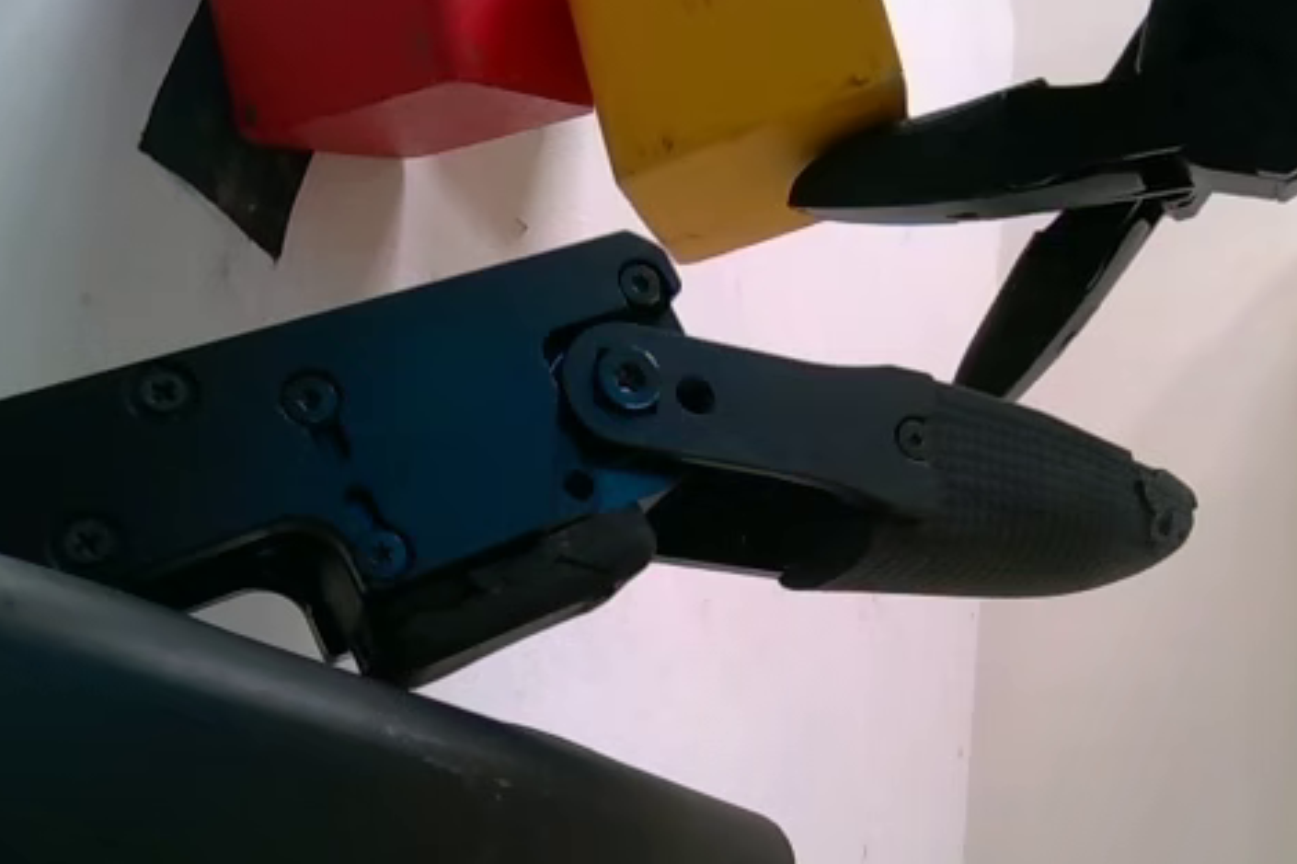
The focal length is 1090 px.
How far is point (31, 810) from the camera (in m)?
0.052
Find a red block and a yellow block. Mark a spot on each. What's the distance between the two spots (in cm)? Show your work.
Red block: pixel (395, 26), depth ~ 15.6 cm
Yellow block: pixel (732, 26), depth ~ 16.3 cm
Difference across the image ~ 4.9 cm
Depth difference = 16.3 - 15.6 = 0.7 cm
Distance = sqrt(difference across the image**2 + depth difference**2) = sqrt(4.9**2 + 0.7**2) = 4.9 cm
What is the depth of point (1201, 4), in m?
0.166
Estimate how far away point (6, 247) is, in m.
0.142
